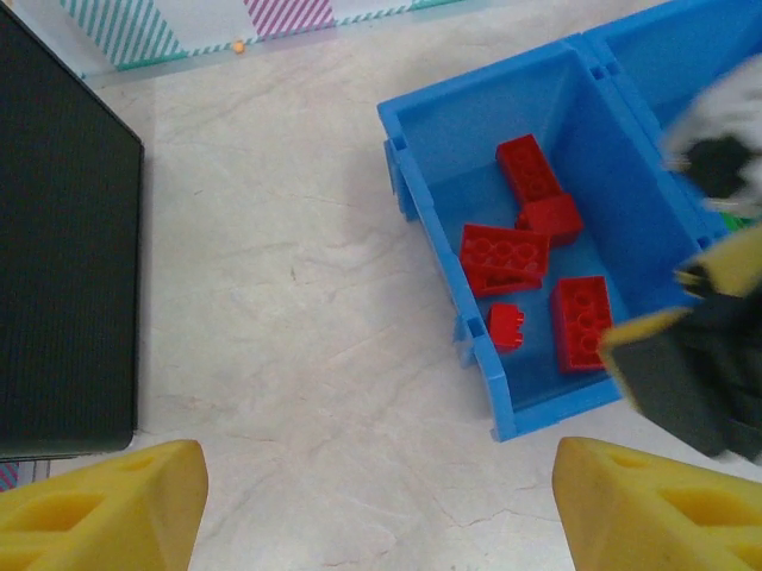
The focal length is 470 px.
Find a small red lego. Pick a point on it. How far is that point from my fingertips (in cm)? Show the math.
Where the fingertips would meet: at (378, 463), depth ≈ 9.3 cm
Small red lego: at (504, 318), depth ≈ 34.7 cm
Ahead = object depth − fingertip depth = 34.7 − 9.3 = 25.4 cm
Right of the fingertips ≈ 9.6 cm
Down from the fingertips ≈ -1.2 cm
Total distance = √(ahead² + right² + down²) = √(25.4² + 9.6² + (-1.2)²) = 27.2 cm
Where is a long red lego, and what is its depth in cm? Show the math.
Location: (504, 261)
Edges: (499, 293), (507, 228)
Apparent span = √((507 − 499)² + (293 − 228)²) = 65 px
Actual span ≈ 5.2 cm
Distance from the camera = focal length × actual span / apparent span = 470 × 5.2 / 65 = 37.6 cm
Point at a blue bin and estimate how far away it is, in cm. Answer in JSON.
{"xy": [560, 92], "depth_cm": 35.2}
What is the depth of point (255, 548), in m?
0.35
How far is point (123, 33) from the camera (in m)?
0.50
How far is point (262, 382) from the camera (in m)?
0.39
